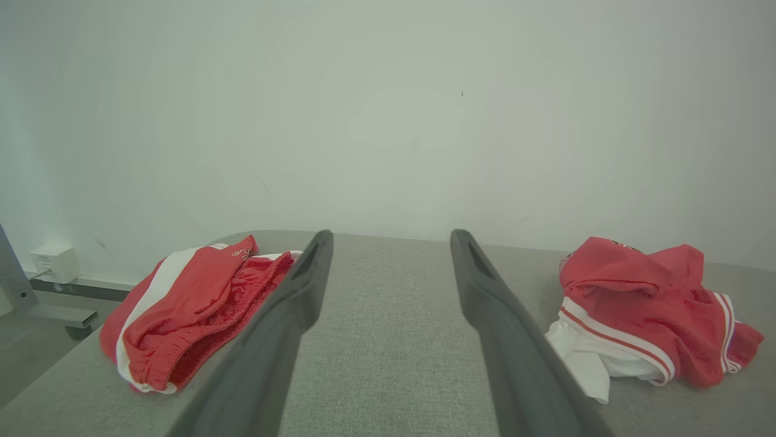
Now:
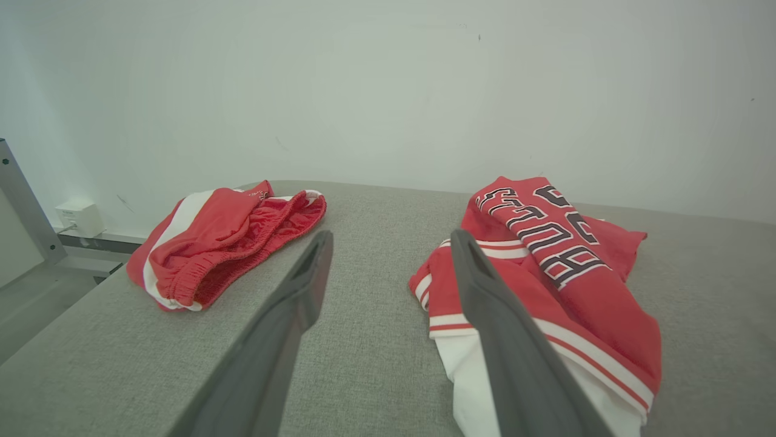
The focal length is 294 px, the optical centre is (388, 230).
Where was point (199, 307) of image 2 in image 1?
[173, 389]
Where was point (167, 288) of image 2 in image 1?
[140, 372]
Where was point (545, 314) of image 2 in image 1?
hidden
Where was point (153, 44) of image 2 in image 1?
[142, 95]
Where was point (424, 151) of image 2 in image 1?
[409, 200]
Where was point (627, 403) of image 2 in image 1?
out of view
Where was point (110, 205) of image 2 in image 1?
[88, 250]
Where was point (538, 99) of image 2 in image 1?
[517, 152]
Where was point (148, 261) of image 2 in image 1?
[121, 338]
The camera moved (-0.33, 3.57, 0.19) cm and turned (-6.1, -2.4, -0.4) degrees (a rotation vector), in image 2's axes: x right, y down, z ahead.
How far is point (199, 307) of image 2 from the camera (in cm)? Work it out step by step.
In image 1: (173, 389)
Lens distortion: too large to triangulate
Depth by eye ≈ 23.8 cm
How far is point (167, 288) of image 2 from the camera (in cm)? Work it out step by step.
In image 1: (140, 372)
Lens distortion: too large to triangulate
Depth by eye ≈ 22.1 cm
